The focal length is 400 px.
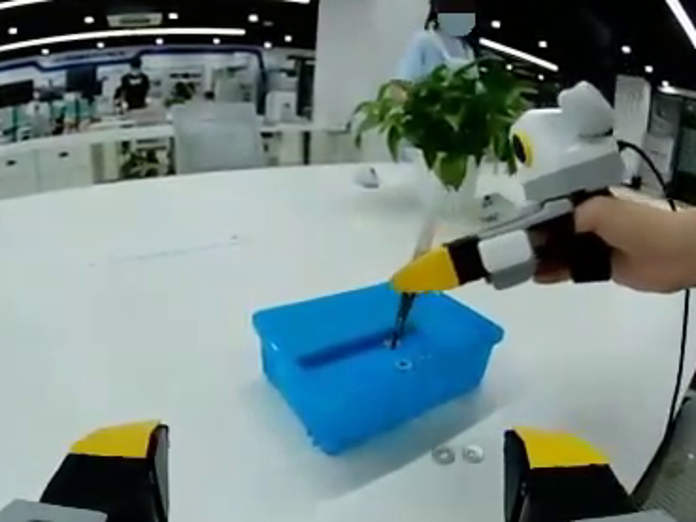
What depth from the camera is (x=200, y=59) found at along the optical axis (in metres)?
4.269

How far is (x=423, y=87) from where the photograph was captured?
0.736 meters

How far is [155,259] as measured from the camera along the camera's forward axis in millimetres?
510

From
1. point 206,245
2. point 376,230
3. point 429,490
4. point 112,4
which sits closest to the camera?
point 429,490

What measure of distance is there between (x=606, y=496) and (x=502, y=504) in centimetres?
17.5

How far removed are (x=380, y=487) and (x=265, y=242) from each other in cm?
44.1

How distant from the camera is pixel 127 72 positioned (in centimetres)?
398.9

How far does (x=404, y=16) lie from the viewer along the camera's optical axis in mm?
2696

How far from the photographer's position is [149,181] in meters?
0.965

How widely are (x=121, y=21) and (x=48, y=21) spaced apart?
1074 millimetres

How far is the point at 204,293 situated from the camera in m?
0.434

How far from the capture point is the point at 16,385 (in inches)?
9.47

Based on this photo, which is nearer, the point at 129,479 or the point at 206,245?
the point at 129,479

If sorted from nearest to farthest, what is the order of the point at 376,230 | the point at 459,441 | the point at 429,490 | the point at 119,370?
the point at 429,490 < the point at 459,441 < the point at 119,370 < the point at 376,230

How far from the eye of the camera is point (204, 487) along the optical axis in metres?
0.204

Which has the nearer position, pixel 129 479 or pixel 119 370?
pixel 129 479

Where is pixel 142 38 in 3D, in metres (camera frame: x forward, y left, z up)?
(3.973, 2.604, 2.783)

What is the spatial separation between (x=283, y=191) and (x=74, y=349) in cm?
66.5

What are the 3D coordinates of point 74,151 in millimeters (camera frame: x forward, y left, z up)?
(1963, 1682, 650)

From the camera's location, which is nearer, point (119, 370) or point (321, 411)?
point (321, 411)

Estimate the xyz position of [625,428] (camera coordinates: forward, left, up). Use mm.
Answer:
(249, -227, -141)

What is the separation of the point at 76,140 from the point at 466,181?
2.359 metres

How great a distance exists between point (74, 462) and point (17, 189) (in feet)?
8.723
